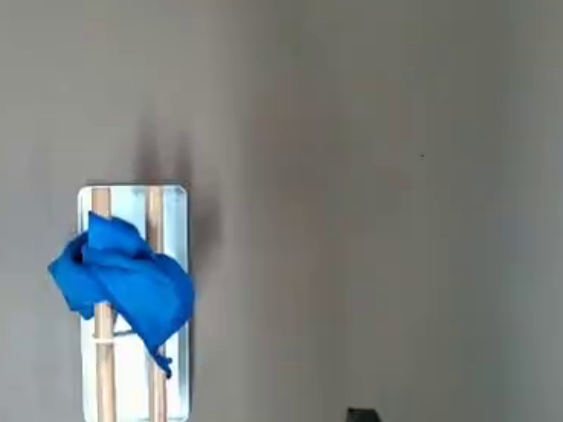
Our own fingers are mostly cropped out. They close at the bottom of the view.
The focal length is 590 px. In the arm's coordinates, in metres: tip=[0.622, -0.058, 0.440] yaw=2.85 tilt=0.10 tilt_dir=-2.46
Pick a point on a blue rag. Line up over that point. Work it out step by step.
Blue rag: pixel (107, 264)
Going straight down, the gripper lands at: (180, 271)
Offset right in the image ≈ -0.054 m
Offset up in the image ≈ 0.011 m
Image right, in the arm's axes = (cos(yaw), sin(yaw)) = (cos(2.85), sin(2.85)) = (-0.958, 0.287)
Image up, in the arm's axes = (-sin(yaw), cos(yaw)) = (-0.287, -0.958)
Move = offset right × image right + offset up × image up = -0.054 × (-0.958, 0.287) + 0.011 × (-0.287, -0.958) = (0.049, -0.026) m
Target = tip + move = (0.622, -0.058) + (0.049, -0.026) = (0.671, -0.084) m
Distance to move = √(0.049² + (-0.026)²) = 0.055 m
Already lined up (within 0.02 m)? 0.055 ≥ 0.02, so no
